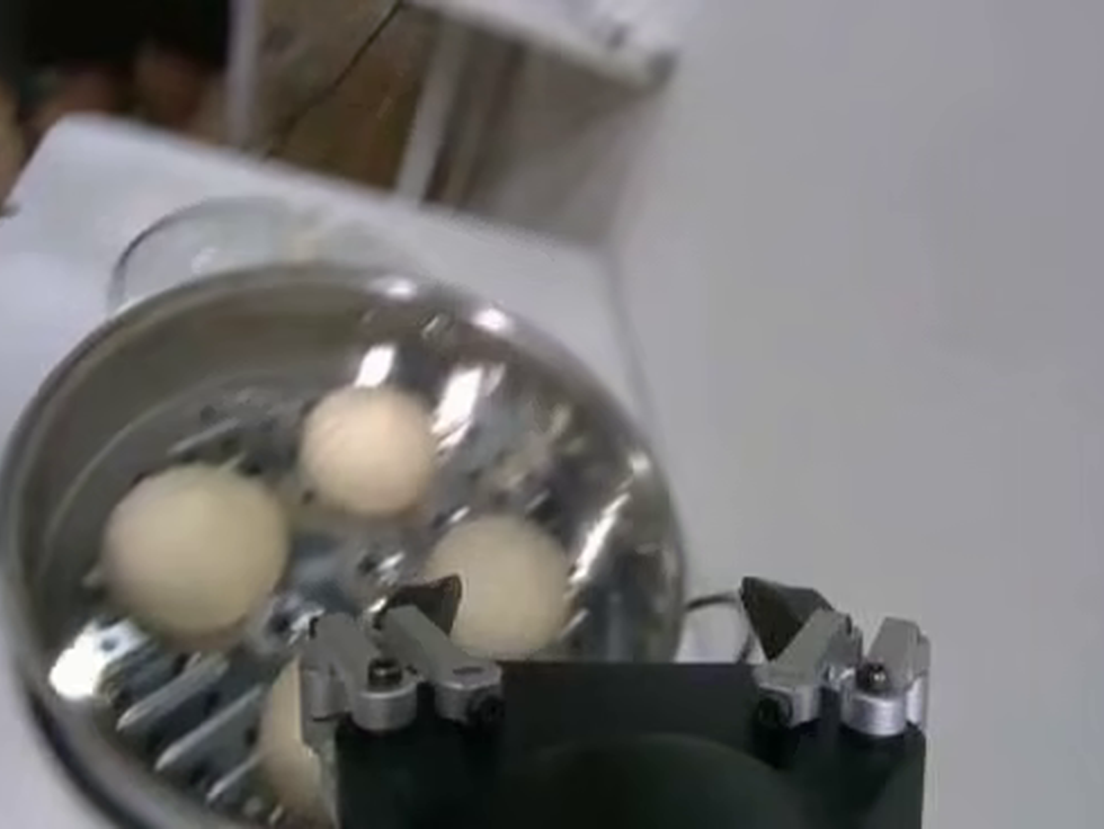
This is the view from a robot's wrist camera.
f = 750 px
Question: the baozi how wide
[centimetres] Write numbers in words.
Answer: Seven centimetres.

Question: Please report the distance between the lens and the steamer. [centimetres] Write numbers in words.
Answer: Thirty-two centimetres.

Question: Give the depth of the baozi relative to the camera. [centimetres] Write numbers in words.
Answer: Thirty-two centimetres.

